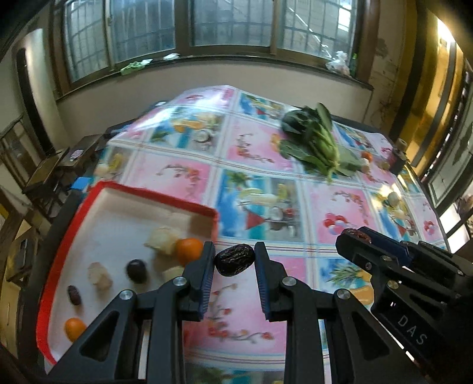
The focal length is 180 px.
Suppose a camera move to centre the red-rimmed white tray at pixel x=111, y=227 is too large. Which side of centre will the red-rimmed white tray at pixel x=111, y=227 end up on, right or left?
Right

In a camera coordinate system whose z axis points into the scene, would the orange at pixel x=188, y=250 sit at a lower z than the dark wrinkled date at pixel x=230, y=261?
No

